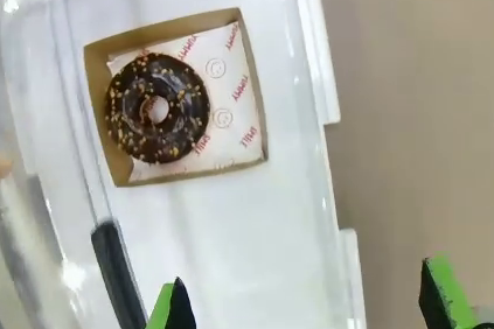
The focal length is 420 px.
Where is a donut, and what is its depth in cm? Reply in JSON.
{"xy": [155, 79], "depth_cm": 34.4}
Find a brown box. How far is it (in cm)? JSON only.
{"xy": [101, 51], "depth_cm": 34.6}
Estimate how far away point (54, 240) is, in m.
0.40
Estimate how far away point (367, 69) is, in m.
0.37
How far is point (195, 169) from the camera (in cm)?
37.4
